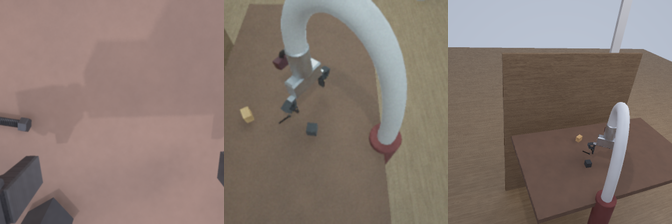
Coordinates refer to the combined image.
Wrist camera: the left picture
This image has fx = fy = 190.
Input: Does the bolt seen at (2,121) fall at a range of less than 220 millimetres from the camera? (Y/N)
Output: Y
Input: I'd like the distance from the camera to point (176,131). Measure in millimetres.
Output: Depth: 140 millimetres.
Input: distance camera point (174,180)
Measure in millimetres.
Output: About 154 millimetres.
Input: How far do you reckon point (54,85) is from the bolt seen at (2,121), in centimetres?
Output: 4.4 centimetres
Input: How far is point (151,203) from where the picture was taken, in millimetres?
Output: About 162 millimetres.
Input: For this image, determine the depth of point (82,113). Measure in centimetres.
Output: Close to 14.1 centimetres.
